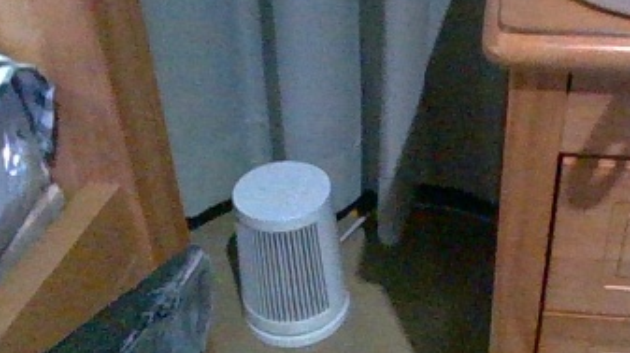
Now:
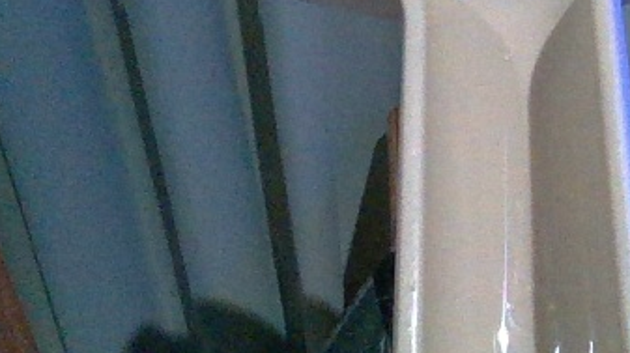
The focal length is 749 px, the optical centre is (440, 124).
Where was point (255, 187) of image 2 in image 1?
out of view
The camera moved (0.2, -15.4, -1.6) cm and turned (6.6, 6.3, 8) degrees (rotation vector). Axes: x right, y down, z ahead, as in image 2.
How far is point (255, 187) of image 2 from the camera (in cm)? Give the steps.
In image 1: out of view, so can't triangulate
Depth ≈ 86.9 cm
